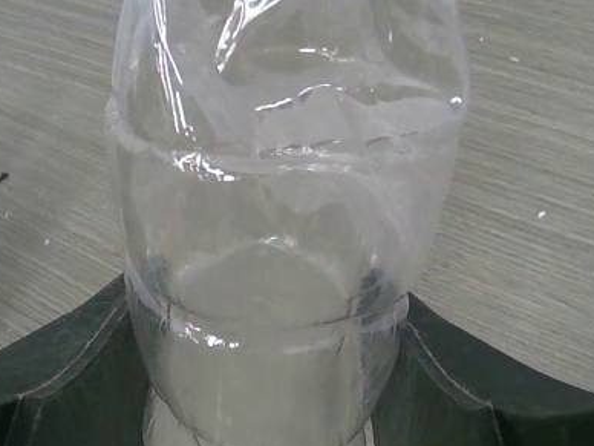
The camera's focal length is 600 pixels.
> How much distance separates the camera from the point at <515, 48>?
12.5 inches
> the camera and the point at <3, 408> more than 4 inches apart?
no
> How far away from the viewer does the point at <562, 342> sit?
9.8 inches
